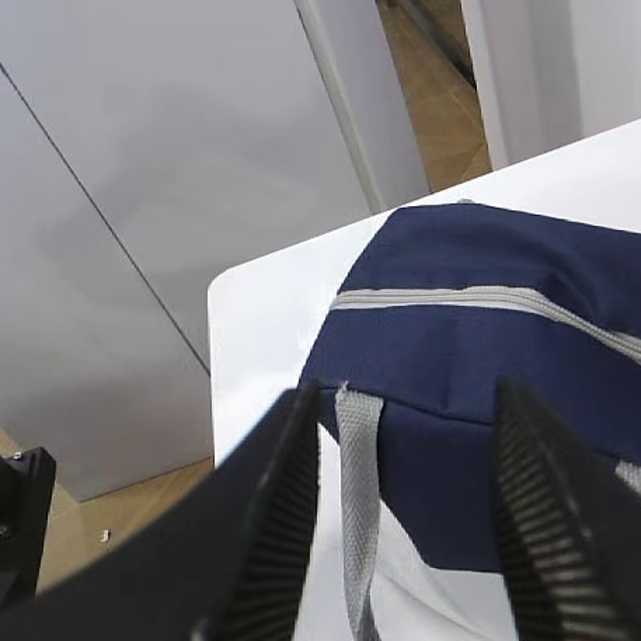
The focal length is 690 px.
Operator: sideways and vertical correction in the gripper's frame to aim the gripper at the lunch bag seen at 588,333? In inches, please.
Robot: 2.9 inches right, 2.2 inches down
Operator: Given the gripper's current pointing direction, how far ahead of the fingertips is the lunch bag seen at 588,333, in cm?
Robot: 13.2 centimeters
